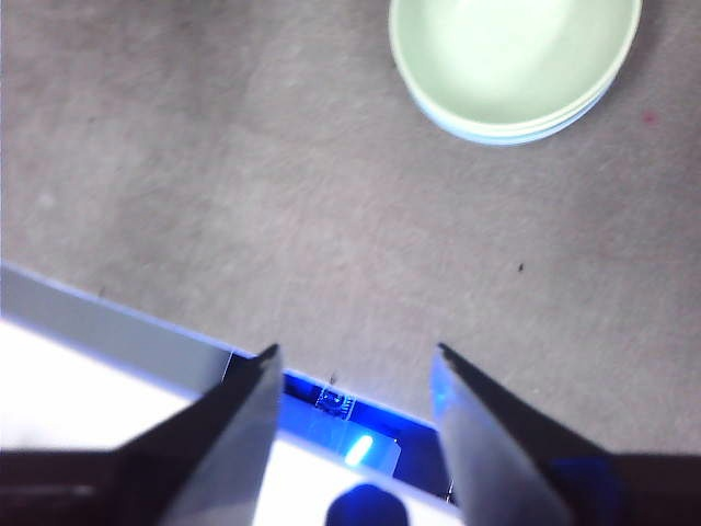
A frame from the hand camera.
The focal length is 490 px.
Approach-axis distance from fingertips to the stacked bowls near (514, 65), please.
26.7cm along the approach axis.
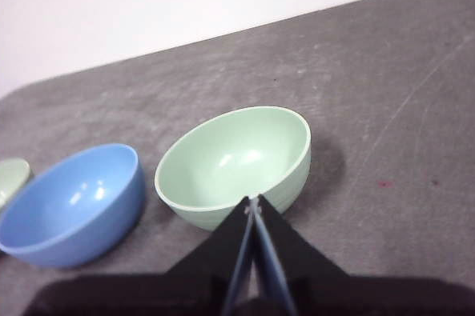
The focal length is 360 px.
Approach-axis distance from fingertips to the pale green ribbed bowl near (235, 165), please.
20.8cm along the approach axis.
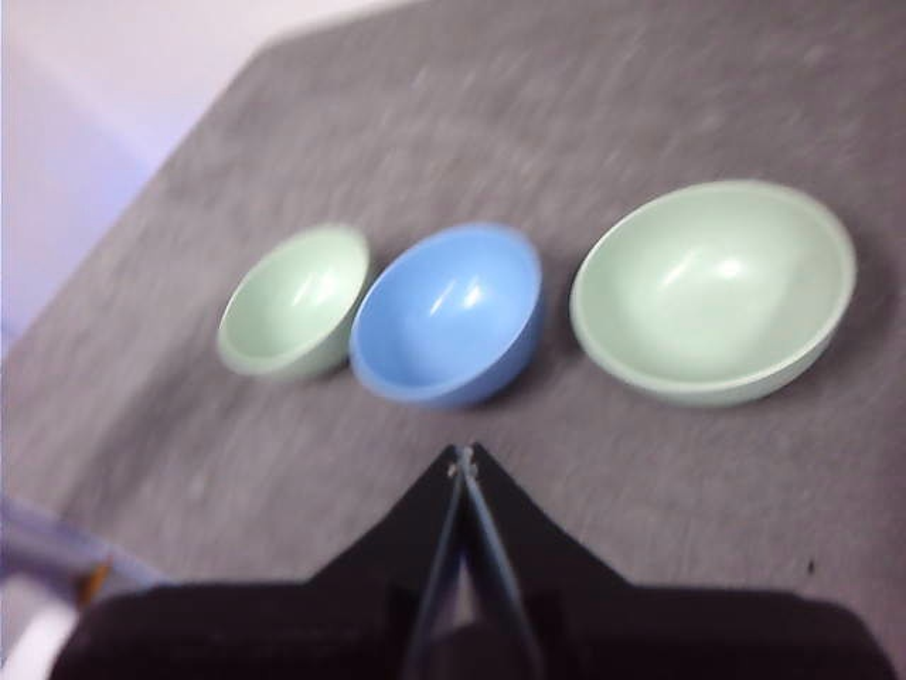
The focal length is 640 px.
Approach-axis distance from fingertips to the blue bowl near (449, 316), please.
32.8cm along the approach axis.
